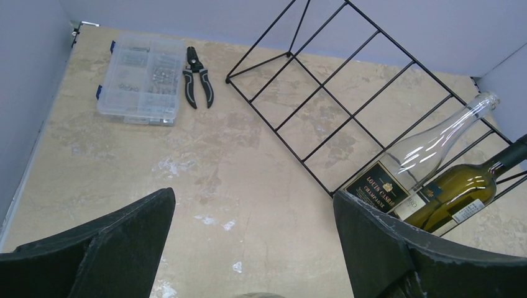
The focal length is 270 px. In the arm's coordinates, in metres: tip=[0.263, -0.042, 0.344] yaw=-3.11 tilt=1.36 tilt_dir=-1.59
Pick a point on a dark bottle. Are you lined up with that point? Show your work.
Dark bottle: pixel (460, 192)
Where the gripper would land if lowered straight down: (215, 265)
Offset right in the picture ≈ 0.356 m
Offset up in the picture ≈ 0.095 m
Picture right, in the arm's axes = (cos(yaw), sin(yaw)) = (cos(-3.11), sin(-3.11)) = (-1.000, -0.032)
Picture up, in the arm's axes = (-sin(yaw), cos(yaw)) = (0.032, -1.000)
Move = offset right × picture right + offset up × picture up = 0.356 × (-1.000, -0.032) + 0.095 × (0.032, -1.000) = (-0.353, -0.106) m
New position = tip + move = (0.263, -0.042) + (-0.353, -0.106) = (-0.090, -0.148) m
Length of the move = √((-0.353)² + (-0.106)²) = 0.369 m
Lined up (within 0.02 m)? 0.369 ≥ 0.02, so no
